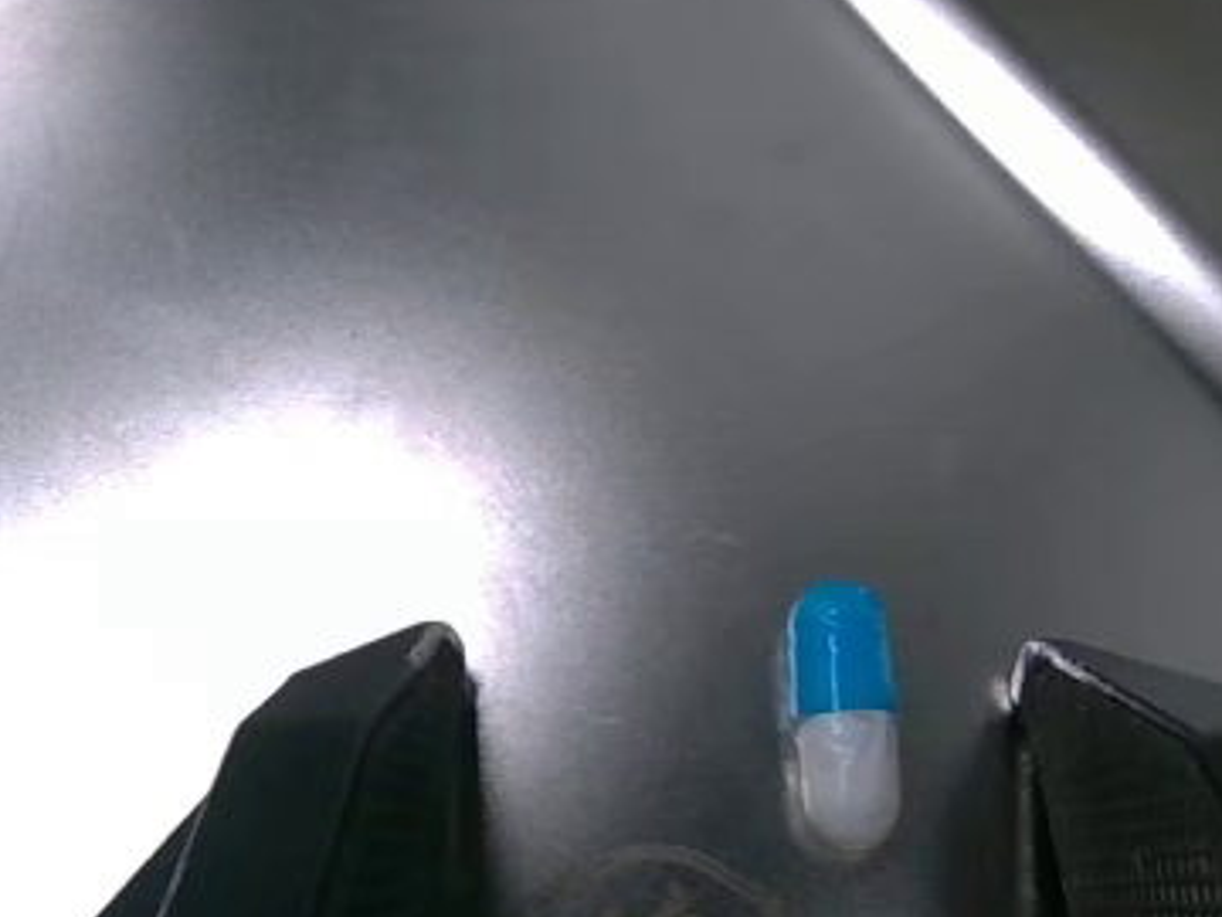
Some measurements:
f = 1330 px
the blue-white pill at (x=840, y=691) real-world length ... 0.8 in.
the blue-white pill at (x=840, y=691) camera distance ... 4.0 in.
